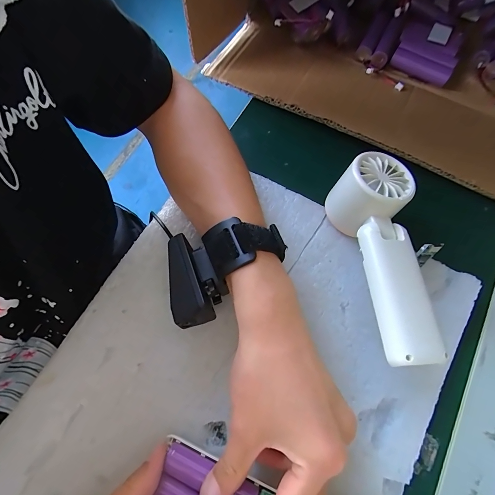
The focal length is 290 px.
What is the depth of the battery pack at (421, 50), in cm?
33.1
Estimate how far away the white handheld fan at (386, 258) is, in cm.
23.0
